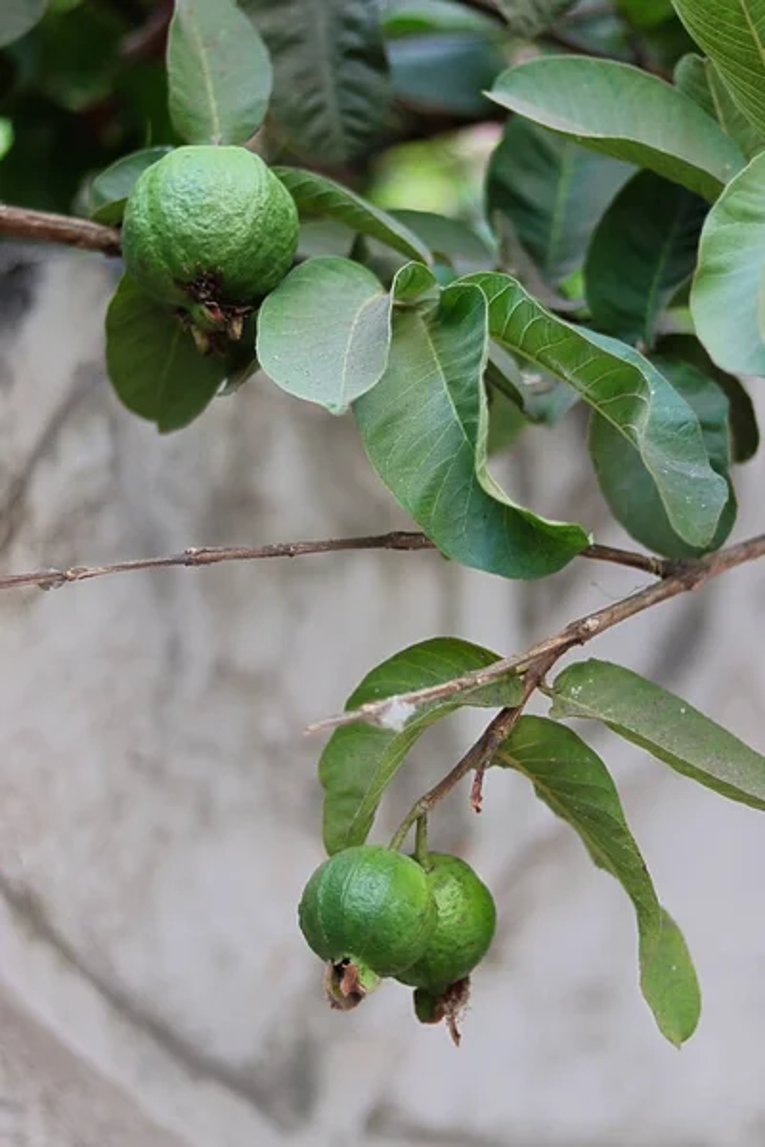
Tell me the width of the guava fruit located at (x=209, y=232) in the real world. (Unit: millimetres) About 53 millimetres.
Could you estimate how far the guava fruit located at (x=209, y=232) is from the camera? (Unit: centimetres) About 54.8 centimetres.
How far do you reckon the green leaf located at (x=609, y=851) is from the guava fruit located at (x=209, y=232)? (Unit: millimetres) About 223 millimetres.
